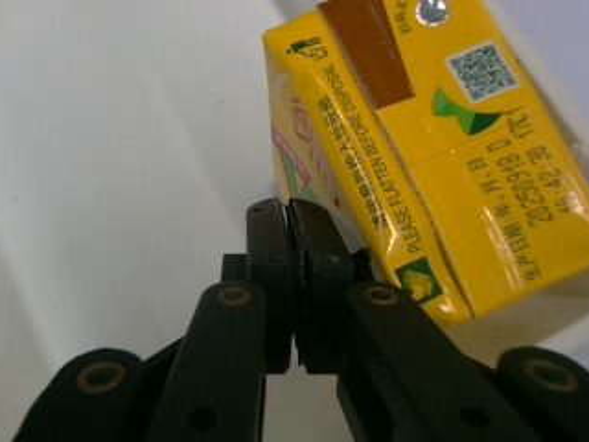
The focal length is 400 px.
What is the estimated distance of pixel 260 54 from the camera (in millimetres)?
187

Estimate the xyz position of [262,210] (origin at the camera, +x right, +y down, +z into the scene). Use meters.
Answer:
(-0.009, -0.003, 0.105)

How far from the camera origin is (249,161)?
7.04 inches

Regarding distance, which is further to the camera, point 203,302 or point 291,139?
point 291,139

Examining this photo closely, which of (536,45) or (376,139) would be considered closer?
(376,139)

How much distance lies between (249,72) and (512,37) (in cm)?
11.3

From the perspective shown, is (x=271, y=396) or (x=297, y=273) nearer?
(x=297, y=273)

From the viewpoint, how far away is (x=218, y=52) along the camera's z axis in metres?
0.188

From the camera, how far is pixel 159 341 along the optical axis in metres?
0.166

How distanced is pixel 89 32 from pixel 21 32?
0.119 ft

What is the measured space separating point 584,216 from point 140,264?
15.4cm

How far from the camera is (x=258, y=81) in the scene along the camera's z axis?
18.5cm

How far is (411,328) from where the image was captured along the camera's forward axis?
66mm

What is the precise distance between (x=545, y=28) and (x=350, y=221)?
0.570ft

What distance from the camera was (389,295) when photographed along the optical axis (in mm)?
75

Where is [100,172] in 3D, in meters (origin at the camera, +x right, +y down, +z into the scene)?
(-0.090, -0.023, 0.178)

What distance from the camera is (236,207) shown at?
0.176m

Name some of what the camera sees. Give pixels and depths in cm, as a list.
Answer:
- yellow drink carton [440, 157]: 9.1 cm
